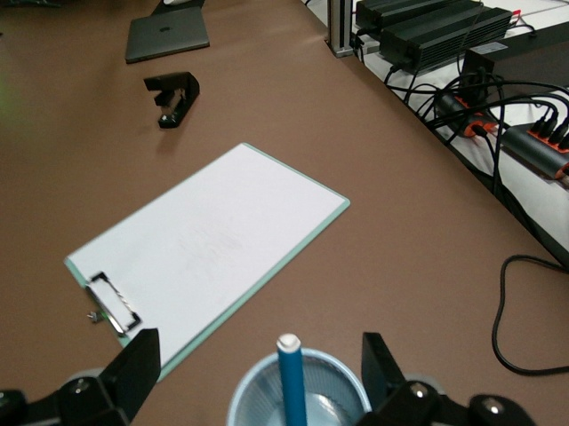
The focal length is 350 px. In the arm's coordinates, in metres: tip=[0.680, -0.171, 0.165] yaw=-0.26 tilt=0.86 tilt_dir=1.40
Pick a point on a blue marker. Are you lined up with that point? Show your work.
Blue marker: pixel (291, 386)
Where the gripper would land, going straight down: (282, 388)
Gap right in the image ≈ 0.006 m
Gap up in the image ≈ 0.001 m
Image right, in the arm's axes = (cos(yaw), sin(yaw)) = (cos(-0.26), sin(-0.26)) = (0.966, -0.257)
Image up, in the arm's axes = (-sin(yaw), cos(yaw)) = (0.257, 0.966)
Move = gap right × image right + gap up × image up = 0.006 × (0.966, -0.257) + 0.001 × (0.257, 0.966) = (0.006, -0.001) m
New position = tip + move = (0.680, -0.171) + (0.006, -0.001) = (0.686, -0.172) m
Distance to move = √(0.006² + (-0.001)²) = 0.006 m
Lined up (within 0.02 m)? 0.006 < 0.02, so yes
